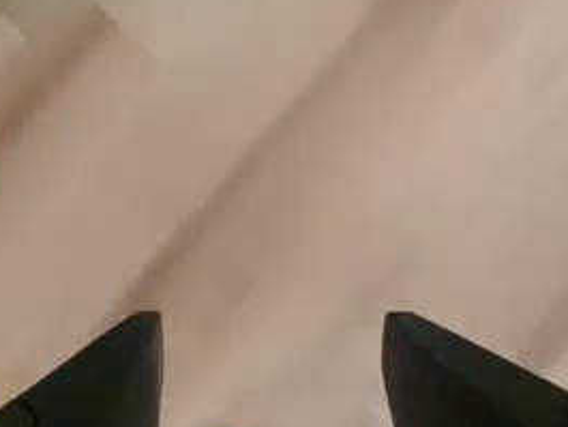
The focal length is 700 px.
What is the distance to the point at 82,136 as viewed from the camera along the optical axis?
0.854ft

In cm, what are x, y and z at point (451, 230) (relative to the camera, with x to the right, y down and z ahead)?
(6.2, 0.7, 27.0)

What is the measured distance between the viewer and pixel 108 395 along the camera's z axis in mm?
74

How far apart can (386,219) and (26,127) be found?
14.2 centimetres

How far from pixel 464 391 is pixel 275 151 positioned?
19.2 cm

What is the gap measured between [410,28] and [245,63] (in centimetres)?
6.3

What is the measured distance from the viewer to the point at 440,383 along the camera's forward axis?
8.6 centimetres

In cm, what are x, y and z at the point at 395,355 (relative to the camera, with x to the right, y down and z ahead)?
(1.6, 2.0, 10.2)

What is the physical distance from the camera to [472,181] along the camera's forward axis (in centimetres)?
27.1

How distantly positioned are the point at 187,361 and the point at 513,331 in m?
0.12

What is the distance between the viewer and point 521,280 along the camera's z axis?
27.3 cm

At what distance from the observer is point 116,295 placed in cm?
26.2

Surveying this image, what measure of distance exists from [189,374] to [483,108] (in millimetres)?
150

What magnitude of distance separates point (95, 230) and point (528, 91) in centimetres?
17.2

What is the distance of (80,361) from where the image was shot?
85mm

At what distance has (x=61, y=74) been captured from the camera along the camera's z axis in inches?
10.22

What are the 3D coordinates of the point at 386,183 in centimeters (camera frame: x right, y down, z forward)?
(3.8, -1.1, 26.9)

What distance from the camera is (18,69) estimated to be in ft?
0.85
